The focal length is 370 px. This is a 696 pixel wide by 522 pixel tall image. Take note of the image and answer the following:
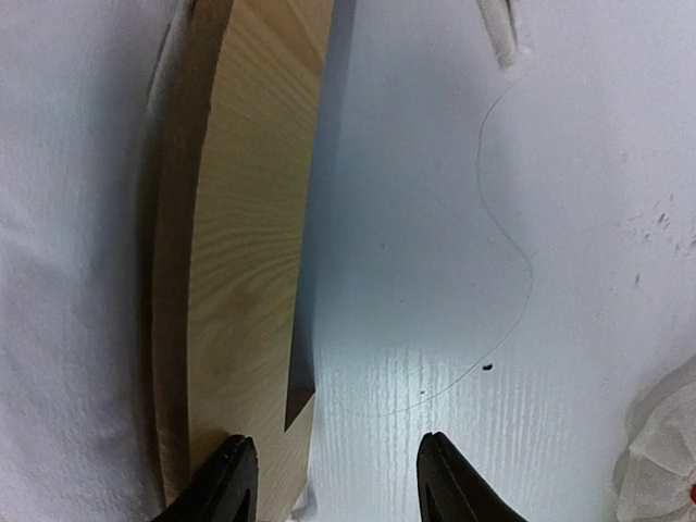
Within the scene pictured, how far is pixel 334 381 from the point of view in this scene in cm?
17.6

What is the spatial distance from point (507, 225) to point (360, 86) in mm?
92

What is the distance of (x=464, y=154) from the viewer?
0.15m

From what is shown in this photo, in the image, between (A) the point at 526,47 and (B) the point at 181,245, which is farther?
(A) the point at 526,47

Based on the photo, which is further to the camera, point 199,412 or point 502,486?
point 502,486

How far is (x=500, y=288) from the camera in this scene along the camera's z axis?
156 mm

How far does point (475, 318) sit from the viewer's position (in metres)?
0.16

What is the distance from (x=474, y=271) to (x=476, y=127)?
64 millimetres

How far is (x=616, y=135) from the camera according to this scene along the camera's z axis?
138 millimetres

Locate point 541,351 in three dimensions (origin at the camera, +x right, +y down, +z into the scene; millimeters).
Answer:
(93, 42, 154)

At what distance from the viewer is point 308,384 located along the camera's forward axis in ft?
0.59

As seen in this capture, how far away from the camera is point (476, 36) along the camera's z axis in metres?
0.15

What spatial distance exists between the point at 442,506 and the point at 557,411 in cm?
11.9

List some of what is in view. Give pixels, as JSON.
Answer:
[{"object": "panel", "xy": [245, 218]}]

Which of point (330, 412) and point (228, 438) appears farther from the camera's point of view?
point (330, 412)

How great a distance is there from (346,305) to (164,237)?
11.4 cm

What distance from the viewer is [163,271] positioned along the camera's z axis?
67 millimetres

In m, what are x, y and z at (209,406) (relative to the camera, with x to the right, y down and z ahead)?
(-0.029, 0.032, 0.076)
